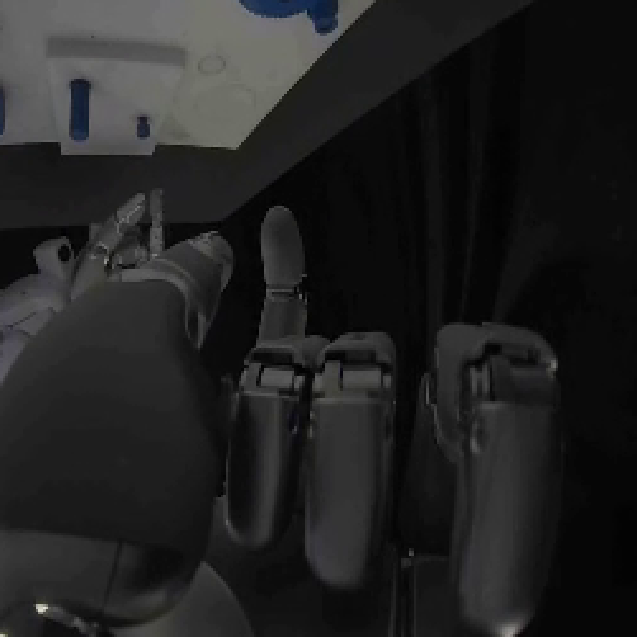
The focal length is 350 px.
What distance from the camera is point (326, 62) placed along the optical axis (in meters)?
0.268

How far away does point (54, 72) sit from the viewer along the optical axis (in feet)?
0.551

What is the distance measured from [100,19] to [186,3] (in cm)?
5.8

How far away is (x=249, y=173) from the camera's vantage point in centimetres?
48.1

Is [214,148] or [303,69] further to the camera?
[214,148]

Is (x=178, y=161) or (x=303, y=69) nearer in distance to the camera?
(x=303, y=69)

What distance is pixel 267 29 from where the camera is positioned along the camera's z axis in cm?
21.5

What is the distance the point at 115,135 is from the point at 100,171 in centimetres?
13.6

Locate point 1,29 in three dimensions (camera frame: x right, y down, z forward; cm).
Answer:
(-19.0, -15.4, 12.3)

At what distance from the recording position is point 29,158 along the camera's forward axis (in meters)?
0.282

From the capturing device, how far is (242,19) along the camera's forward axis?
200mm

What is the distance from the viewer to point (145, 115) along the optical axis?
0.254 m

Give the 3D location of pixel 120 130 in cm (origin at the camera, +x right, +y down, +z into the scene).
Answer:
(-17.7, -14.3, 26.4)

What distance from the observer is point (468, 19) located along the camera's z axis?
0.756 ft

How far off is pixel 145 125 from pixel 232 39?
102 mm

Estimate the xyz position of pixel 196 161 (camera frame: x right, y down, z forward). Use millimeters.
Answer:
(-153, -166, 410)

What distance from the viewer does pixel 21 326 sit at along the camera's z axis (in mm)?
282

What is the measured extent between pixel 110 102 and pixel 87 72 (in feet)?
0.136

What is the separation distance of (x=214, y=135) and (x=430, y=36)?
0.234 m

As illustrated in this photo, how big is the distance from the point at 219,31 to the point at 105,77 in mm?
90
